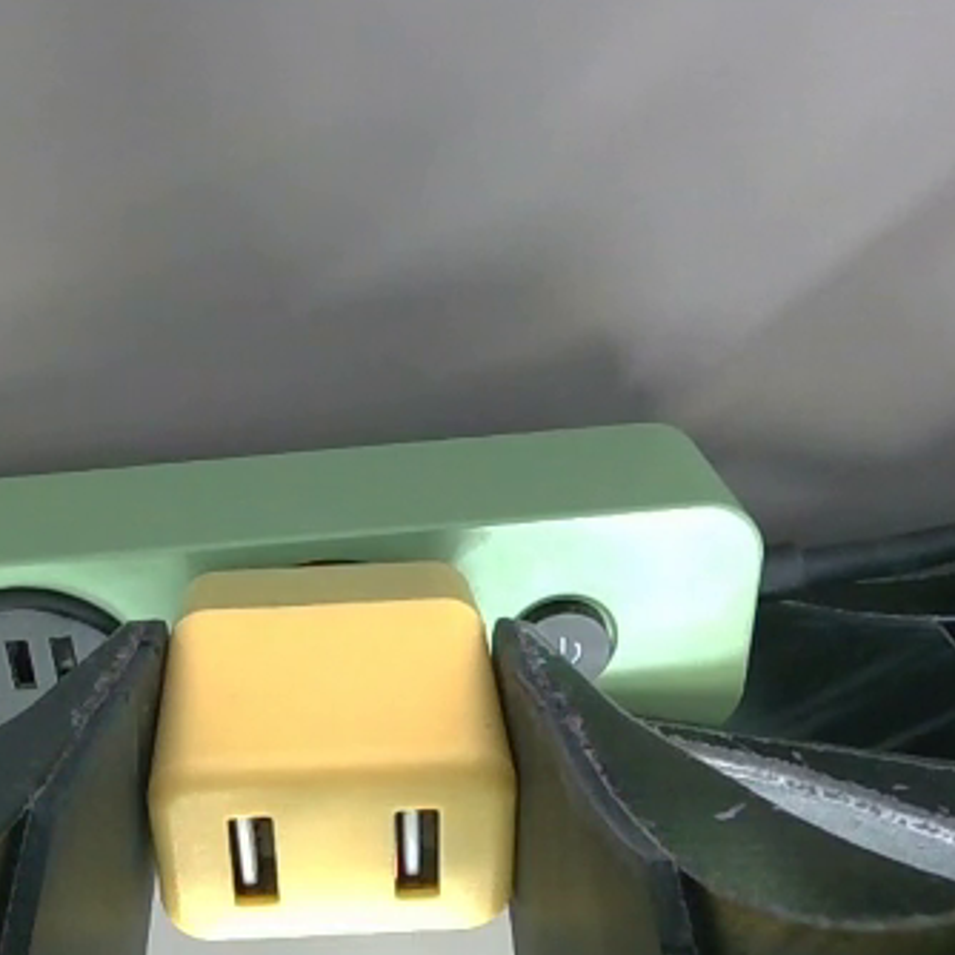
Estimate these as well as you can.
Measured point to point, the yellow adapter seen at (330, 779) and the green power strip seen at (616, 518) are 6.5 centimetres apart.
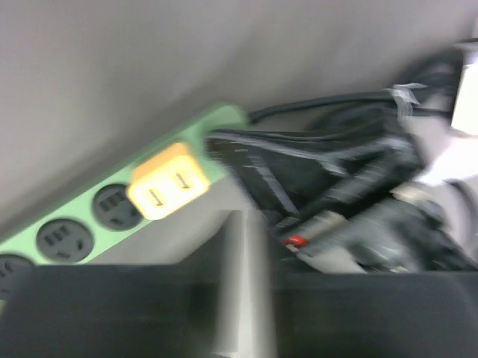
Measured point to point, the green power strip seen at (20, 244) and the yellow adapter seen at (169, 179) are 12.7 centimetres apart.
